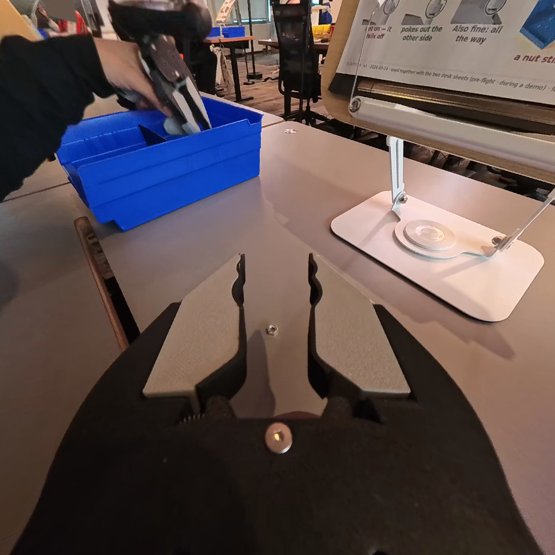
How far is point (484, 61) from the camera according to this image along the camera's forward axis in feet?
0.55

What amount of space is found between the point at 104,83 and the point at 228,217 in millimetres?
250

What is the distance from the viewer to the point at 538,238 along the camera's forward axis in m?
0.31

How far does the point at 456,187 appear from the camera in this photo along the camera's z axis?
0.41 meters

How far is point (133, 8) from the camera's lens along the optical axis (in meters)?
0.29

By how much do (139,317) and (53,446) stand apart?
114 millimetres

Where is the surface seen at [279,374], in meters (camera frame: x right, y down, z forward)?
(0.002, 0.086, 0.207)

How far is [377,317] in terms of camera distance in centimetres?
8.7

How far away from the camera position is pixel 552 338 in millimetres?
221

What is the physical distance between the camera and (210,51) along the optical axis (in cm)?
335.8

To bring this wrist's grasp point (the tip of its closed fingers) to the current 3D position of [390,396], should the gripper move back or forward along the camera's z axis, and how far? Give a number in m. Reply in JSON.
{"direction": "back", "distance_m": 0.091}

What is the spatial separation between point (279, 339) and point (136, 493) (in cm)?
19.0

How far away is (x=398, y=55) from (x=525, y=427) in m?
0.32

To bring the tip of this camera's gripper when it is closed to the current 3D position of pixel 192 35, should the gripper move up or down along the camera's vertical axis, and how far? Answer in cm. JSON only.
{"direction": "up", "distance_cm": 30.4}

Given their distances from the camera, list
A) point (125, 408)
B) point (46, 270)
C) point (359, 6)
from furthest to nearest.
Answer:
point (46, 270) > point (359, 6) > point (125, 408)

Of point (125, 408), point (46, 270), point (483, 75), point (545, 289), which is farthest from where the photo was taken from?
point (46, 270)

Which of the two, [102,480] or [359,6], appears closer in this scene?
[102,480]

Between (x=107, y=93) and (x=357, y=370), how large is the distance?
0.49 meters

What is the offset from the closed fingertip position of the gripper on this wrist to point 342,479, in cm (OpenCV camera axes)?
(1.3, 5.3, -10.9)

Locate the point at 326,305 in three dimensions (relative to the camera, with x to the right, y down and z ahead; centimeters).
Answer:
(2.0, 1.1, 9.3)

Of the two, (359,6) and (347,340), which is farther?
(359,6)

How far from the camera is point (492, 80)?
165mm

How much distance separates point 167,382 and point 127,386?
0.034 ft

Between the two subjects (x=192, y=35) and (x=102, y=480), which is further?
(x=192, y=35)

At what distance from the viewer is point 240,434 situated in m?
0.05

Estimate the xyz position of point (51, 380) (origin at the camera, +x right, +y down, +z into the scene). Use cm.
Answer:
(-20.3, 9.3, 20.9)

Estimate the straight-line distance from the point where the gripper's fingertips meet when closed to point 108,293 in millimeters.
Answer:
238
